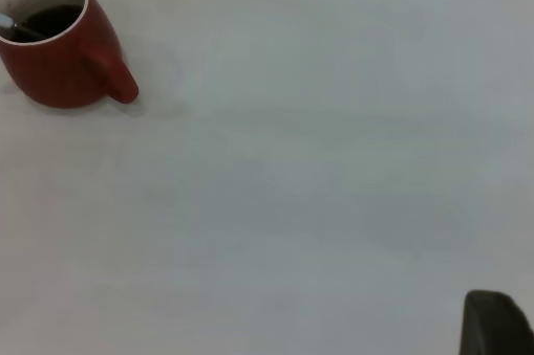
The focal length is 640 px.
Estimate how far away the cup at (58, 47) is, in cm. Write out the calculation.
Physical span ≈ 9.2 cm
Edges: (9, 72), (110, 22)
Apparent span = √((110 − 9)² + (72 − 22)²) = 113 px
Depth = focal length × physical span ÷ apparent span = 640 × 9.2 ÷ 113 = 52.1 cm
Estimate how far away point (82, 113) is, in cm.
57.6
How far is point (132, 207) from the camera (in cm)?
52.9
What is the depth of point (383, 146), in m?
0.555
